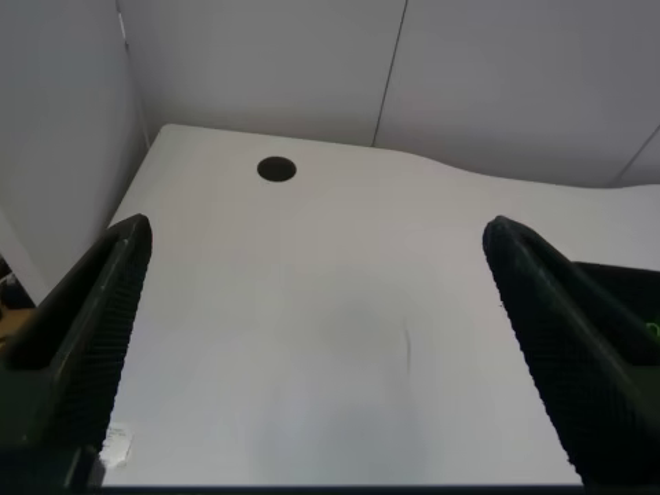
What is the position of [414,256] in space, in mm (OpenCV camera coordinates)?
(107, 11, 588)

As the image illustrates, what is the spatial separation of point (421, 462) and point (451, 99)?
0.514 meters

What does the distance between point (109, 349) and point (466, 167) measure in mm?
763

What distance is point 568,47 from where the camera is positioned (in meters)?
0.628

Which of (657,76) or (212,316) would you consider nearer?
(212,316)

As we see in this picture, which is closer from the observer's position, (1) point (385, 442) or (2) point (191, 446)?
(2) point (191, 446)

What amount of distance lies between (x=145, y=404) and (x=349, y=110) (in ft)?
1.736

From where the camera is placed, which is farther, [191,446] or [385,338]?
[385,338]

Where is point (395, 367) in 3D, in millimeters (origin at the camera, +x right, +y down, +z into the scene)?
(68, 128, 481)

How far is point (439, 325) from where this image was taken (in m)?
0.524

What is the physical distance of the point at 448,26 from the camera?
61.8 centimetres

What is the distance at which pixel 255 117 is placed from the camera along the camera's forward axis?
29.03 inches

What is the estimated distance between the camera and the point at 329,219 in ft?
2.011

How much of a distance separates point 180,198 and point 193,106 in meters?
0.208

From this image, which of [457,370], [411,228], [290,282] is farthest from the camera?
[411,228]

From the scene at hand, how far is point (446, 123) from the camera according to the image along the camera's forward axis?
2.383 ft

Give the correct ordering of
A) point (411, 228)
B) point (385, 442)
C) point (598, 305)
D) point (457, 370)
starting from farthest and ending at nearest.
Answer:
point (411, 228) → point (457, 370) → point (385, 442) → point (598, 305)

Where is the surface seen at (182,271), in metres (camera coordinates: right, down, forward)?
(-0.180, 0.029, 0.524)

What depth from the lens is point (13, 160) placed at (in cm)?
35.9

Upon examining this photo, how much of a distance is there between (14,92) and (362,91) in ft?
1.579

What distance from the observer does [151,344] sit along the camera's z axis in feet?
1.498

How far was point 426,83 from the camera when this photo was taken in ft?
2.227

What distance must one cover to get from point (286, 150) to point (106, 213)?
286mm
